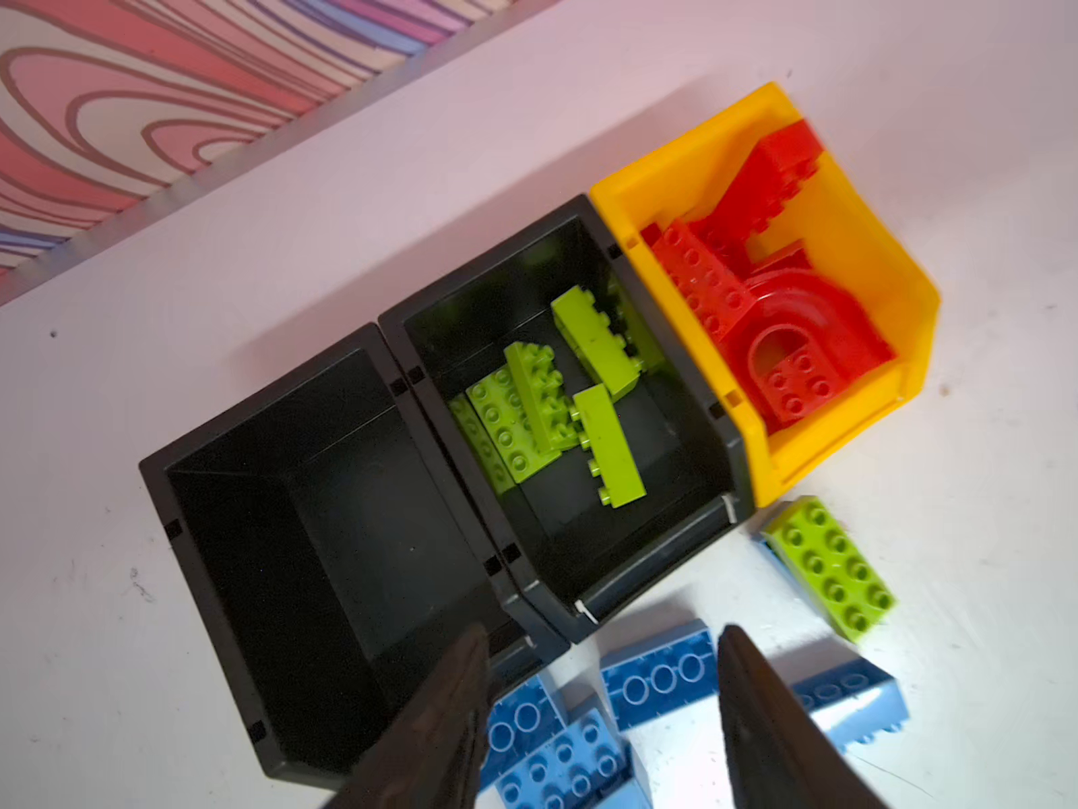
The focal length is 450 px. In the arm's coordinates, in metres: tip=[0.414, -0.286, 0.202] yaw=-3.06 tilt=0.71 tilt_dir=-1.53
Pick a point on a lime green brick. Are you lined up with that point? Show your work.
Lime green brick: at (493, 397)
Going straight down, the gripper lands at: (587, 568)
Error right in the picture ~ -0.058 m
Error up in the picture ~ 0.095 m
Picture right, in the arm's axes = (cos(yaw), sin(yaw)) = (cos(-3.06), sin(-3.06)) = (-0.997, -0.082)
Picture up, in the arm's axes = (-sin(yaw), cos(yaw)) = (0.082, -0.997)
Move = error right * picture right + error up * picture up = -0.058 * (-0.997, -0.082) + 0.095 * (0.082, -0.997) = (0.066, -0.090) m
Target = tip + move = (0.414, -0.286) + (0.066, -0.090) = (0.480, -0.376) m
Distance to move = sqrt(0.066**2 + (-0.090)**2) = 0.112 m
Lined up (within 0.02 m)? 0.112 >= 0.02, so no
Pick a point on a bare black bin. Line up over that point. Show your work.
Bare black bin: at (340, 560)
Going straight down, the gripper lands at: (587, 568)
Error right in the picture ~ -0.149 m
Error up in the picture ~ 0.005 m
Picture right, in the arm's axes = (cos(yaw), sin(yaw)) = (cos(-3.06), sin(-3.06)) = (-0.997, -0.082)
Picture up, in the arm's axes = (-sin(yaw), cos(yaw)) = (0.082, -0.997)
Move = error right * picture right + error up * picture up = -0.149 * (-0.997, -0.082) + 0.005 * (0.082, -0.997) = (0.149, 0.007) m
Target = tip + move = (0.414, -0.286) + (0.149, 0.007) = (0.563, -0.279) m
Distance to move = sqrt(0.149**2 + 0.007**2) = 0.149 m
Lined up before the move (within 0.02 m)? 0.149 >= 0.02, so no
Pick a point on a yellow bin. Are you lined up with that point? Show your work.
Yellow bin: at (668, 187)
Going straight down, the gripper lands at: (587, 568)
Error right in the picture ~ 0.044 m
Error up in the picture ~ 0.192 m
Picture right, in the arm's axes = (cos(yaw), sin(yaw)) = (cos(-3.06), sin(-3.06)) = (-0.997, -0.082)
Picture up, in the arm's axes = (-sin(yaw), cos(yaw)) = (0.082, -0.997)
Move = error right * picture right + error up * picture up = 0.044 * (-0.997, -0.082) + 0.192 * (0.082, -0.997) = (-0.028, -0.195) m
Target = tip + move = (0.414, -0.286) + (-0.028, -0.195) = (0.386, -0.481) m
Distance to move = sqrt((-0.028)**2 + (-0.195)**2) = 0.197 m
Lined up (within 0.02 m)? 0.197 >= 0.02, so no
